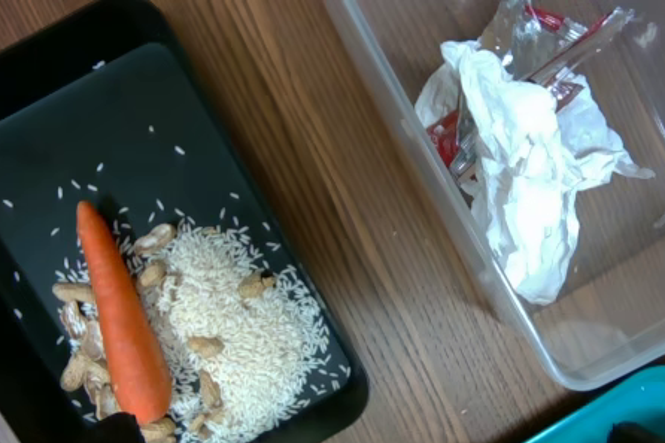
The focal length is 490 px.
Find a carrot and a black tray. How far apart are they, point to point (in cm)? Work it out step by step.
Carrot: at (140, 379), depth ≈ 27.9 cm
Black tray: at (11, 132), depth ≈ 28.9 cm
Difference across the image ≈ 16.9 cm
Depth difference = 28.9 - 27.9 = 1.0 cm
Distance = √(difference across the image² + depth difference²) = √(16.9² + 1.0²) = 16.9 cm
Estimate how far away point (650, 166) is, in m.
0.32
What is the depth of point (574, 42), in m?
0.29
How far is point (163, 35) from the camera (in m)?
0.29
